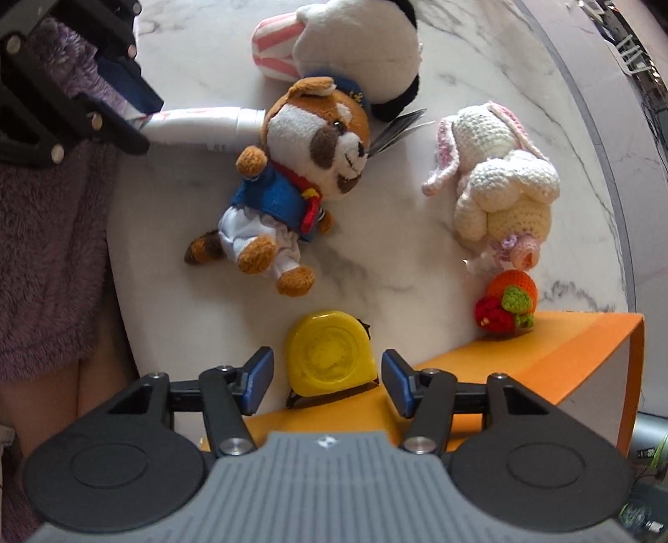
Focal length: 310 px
Is the width of the yellow tape measure above 0.084 m?
1. Yes 2. No
2. No
Could you work out the distance between the crocheted orange-and-red fruit at (507, 307) and the yellow tape measure at (328, 353)?
1. 0.057 m 2. 0.114 m 3. 0.226 m 4. 0.447 m
2. 0.114 m
Give me the range from the camera to the crocheted orange-and-red fruit.
1. 0.171 m 2. 0.344 m
1. 0.171 m
